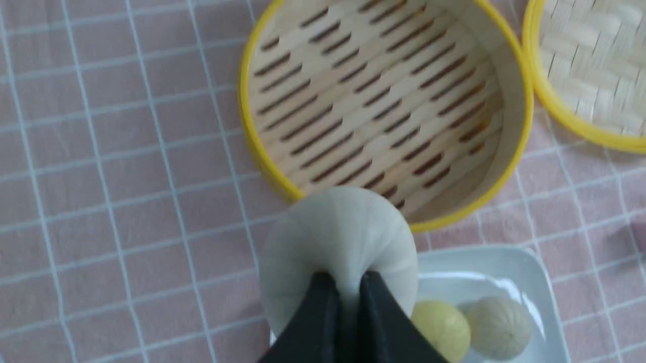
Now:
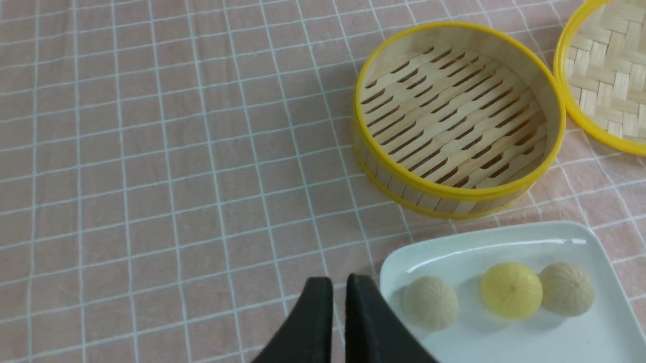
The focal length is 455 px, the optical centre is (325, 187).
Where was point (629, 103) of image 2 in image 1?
[608, 75]
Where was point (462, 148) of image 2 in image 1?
[392, 146]
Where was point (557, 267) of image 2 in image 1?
[491, 309]
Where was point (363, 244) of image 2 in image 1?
[253, 273]
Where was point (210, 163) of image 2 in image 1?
[26, 158]
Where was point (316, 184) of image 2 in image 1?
[189, 188]
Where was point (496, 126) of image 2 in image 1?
[440, 113]
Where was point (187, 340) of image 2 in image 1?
out of view
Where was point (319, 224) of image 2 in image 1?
[193, 247]
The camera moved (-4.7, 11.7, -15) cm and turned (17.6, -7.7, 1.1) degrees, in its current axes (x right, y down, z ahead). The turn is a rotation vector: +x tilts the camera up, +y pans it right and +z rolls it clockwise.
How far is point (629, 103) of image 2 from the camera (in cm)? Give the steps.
Same point in image 1: (608, 75)
Lens distortion: small
Without the rotation = (608, 75) rotated by (-17.6, 7.7, -1.1) degrees = (689, 207)
Disparity in y = 207 - 103 = 104 px
Pixels from centre = 207 - 187 = 20 px
Depth = (focal length * move down - pixels from centre * move ahead) / disparity = (455 * 11.7 - 20 * (-15)) / 104 = (5323.5 - (-300)) / 104 = 5623.5 / 104 = 54.1 cm
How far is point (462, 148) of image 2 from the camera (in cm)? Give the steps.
Same point in image 1: (392, 146)
Lens distortion: small
Without the rotation = (392, 146) rotated by (-17.6, 7.7, -1.1) degrees = (459, 287)
Disparity in y = 287 - 148 = 139 px
Pixels from centre = 287 - 187 = 100 px
Depth = (focal length * move down - pixels from centre * move ahead) / disparity = (455 * 11.7 - 100 * (-15)) / 139 = (5323.5 - (-1500)) / 139 = 6823.5 / 139 = 49.1 cm
